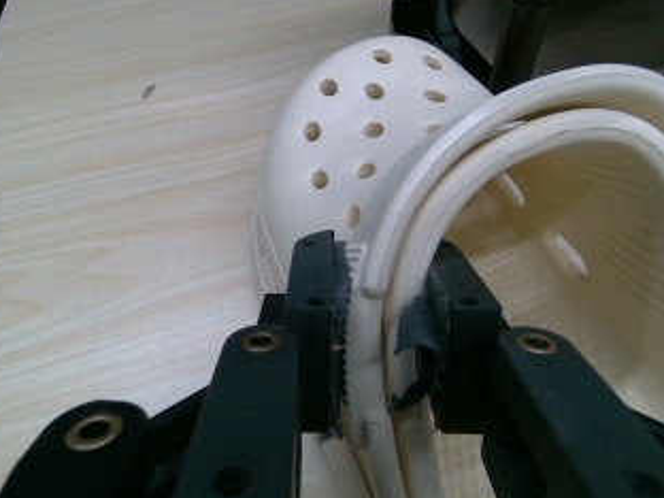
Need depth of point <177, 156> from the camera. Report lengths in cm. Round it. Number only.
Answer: 25
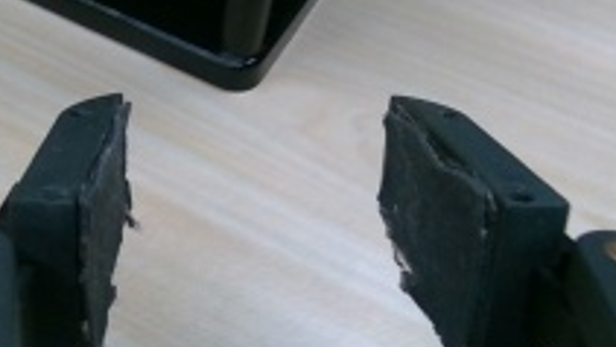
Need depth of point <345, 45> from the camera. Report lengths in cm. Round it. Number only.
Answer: 27
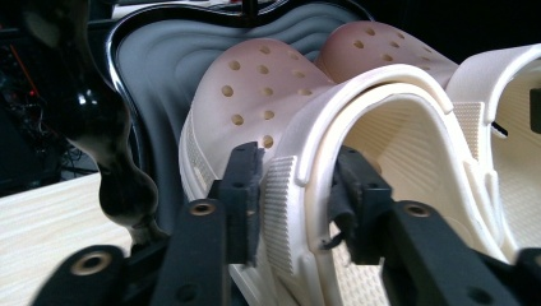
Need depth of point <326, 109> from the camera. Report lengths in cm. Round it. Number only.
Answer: 8
